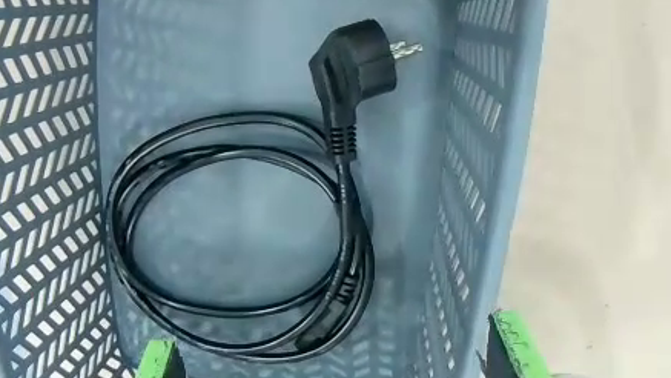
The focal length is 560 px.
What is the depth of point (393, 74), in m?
0.254
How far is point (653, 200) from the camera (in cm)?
30.2
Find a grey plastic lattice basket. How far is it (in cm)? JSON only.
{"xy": [111, 11], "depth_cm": 28.9}
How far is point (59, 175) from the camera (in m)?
0.275
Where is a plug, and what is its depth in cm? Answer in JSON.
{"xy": [353, 68], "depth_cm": 24.7}
